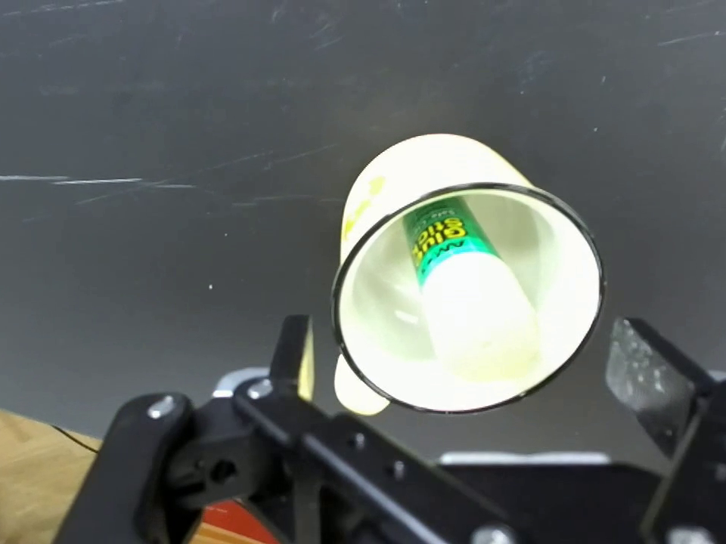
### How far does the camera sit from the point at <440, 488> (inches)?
3.1in.

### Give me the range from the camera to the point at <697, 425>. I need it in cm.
9.7cm.

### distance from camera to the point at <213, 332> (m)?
0.298m.

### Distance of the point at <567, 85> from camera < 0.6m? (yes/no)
Yes.

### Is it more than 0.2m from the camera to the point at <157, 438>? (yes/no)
No.

